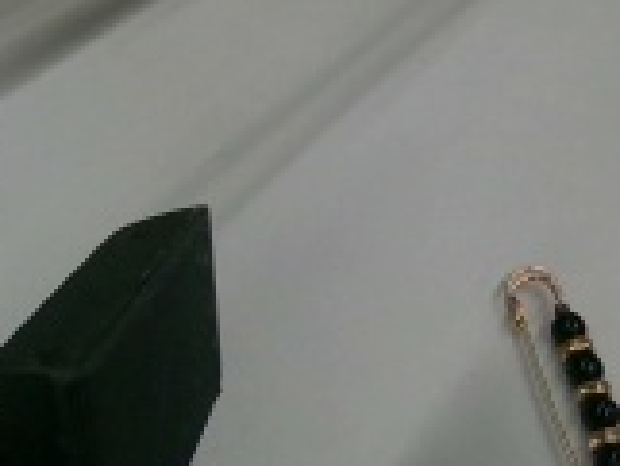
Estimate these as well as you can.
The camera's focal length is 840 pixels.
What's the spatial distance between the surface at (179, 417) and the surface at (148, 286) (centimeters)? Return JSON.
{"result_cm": 1.6}
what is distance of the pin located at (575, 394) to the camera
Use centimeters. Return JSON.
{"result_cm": 16.2}
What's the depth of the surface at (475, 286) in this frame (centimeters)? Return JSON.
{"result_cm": 18.4}
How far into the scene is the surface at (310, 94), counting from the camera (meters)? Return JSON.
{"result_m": 0.219}
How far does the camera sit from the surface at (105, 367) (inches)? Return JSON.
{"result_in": 2.8}
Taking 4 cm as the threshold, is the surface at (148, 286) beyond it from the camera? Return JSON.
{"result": true}
